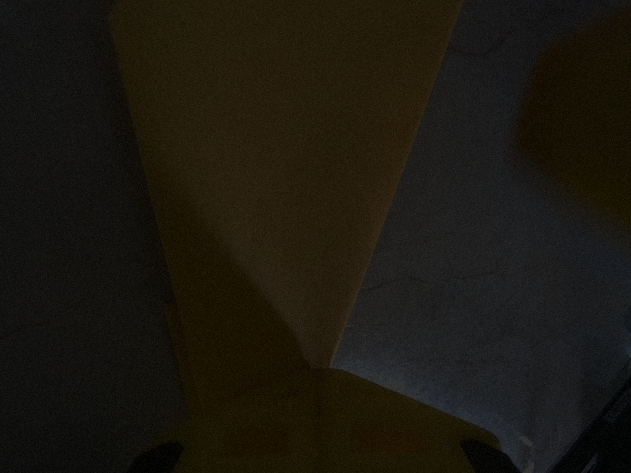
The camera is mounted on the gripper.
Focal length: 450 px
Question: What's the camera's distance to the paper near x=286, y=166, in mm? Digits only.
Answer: 68

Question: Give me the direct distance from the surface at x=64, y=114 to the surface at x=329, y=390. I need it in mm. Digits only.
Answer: 60

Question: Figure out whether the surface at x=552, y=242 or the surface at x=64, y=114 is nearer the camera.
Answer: surface at x=64, y=114

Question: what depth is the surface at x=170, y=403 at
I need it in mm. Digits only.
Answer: 74

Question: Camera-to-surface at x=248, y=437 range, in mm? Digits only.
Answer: 71

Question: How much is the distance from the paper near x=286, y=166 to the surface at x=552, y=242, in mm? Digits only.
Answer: 124

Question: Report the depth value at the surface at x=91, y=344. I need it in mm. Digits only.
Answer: 62

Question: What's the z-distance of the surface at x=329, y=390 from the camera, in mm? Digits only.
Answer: 80

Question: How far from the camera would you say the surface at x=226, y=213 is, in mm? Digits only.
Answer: 65

